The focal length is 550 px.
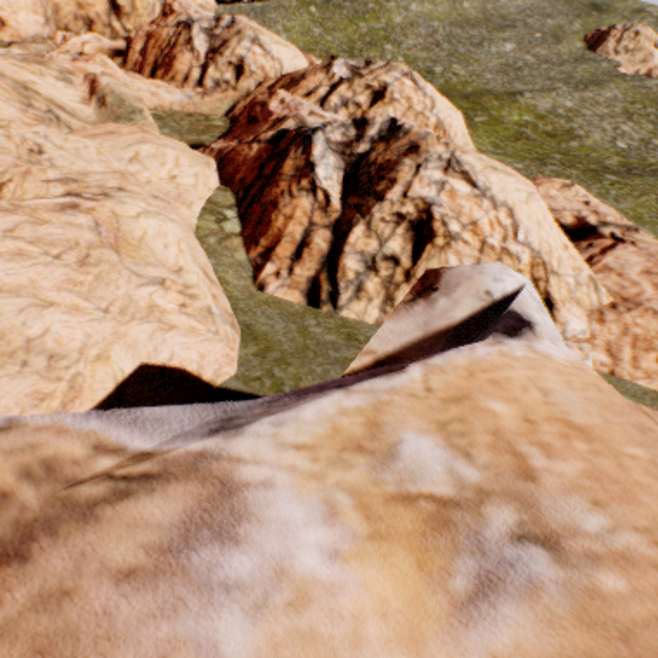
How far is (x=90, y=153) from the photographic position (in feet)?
64.3

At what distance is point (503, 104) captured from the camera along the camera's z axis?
53.5 meters

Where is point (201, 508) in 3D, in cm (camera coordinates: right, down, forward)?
(-73, 101, 337)

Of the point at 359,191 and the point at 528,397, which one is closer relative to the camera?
the point at 528,397

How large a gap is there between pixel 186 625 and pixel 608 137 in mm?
60197

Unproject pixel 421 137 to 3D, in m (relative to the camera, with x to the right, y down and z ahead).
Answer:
(3.50, -7.26, 20.02)

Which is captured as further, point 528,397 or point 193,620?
point 528,397

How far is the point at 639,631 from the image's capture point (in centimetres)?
306

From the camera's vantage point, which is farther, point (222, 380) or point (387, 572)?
point (222, 380)

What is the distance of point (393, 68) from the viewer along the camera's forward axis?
108ft

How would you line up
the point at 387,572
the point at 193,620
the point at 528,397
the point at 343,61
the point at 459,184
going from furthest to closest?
the point at 343,61, the point at 459,184, the point at 528,397, the point at 387,572, the point at 193,620

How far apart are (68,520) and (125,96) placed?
3319 centimetres

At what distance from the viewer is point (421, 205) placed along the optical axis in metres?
18.7

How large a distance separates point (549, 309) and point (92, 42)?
165ft

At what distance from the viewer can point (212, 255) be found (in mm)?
19335

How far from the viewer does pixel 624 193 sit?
1413 inches

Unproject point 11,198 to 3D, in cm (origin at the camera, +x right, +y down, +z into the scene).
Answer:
(-829, -349, 1448)

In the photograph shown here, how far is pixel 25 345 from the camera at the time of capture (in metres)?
11.4

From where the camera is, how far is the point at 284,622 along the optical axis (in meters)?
2.83

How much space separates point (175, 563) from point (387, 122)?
835 inches

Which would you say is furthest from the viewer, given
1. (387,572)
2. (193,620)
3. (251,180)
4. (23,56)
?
(23,56)

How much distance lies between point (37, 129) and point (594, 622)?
27.4 metres

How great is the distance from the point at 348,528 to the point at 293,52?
1877 inches
